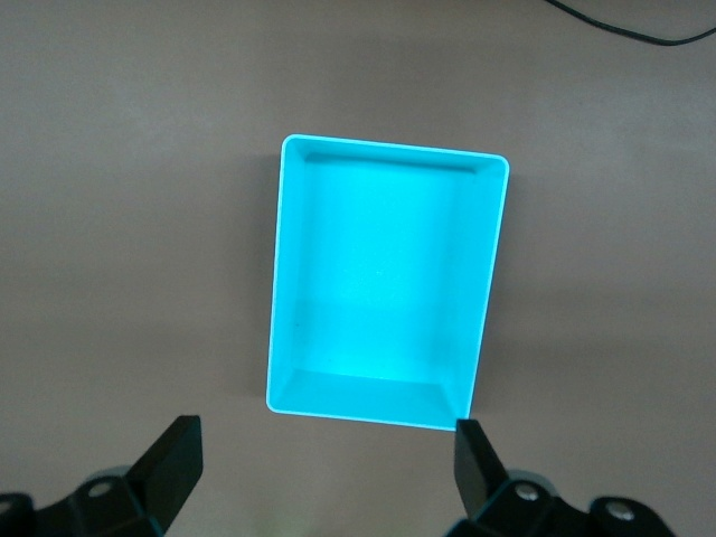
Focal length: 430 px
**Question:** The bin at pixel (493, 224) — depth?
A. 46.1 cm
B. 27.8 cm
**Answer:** A

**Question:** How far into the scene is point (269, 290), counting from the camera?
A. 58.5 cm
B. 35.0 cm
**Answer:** A

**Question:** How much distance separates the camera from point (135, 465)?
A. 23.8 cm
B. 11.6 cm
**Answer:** B

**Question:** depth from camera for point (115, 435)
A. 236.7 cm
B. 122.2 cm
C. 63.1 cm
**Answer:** C

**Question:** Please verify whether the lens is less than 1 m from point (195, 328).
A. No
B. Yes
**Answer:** B

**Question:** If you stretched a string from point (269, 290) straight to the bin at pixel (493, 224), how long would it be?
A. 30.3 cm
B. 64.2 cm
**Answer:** A

